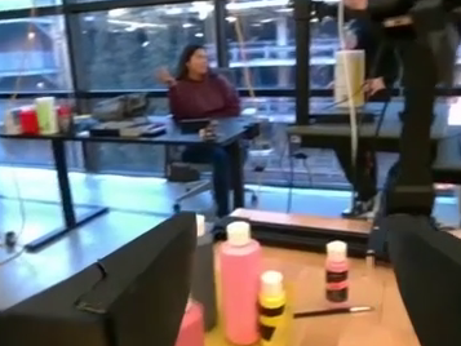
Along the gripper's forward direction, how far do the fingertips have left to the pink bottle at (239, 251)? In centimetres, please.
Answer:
about 36.0 cm
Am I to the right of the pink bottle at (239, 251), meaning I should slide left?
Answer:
yes
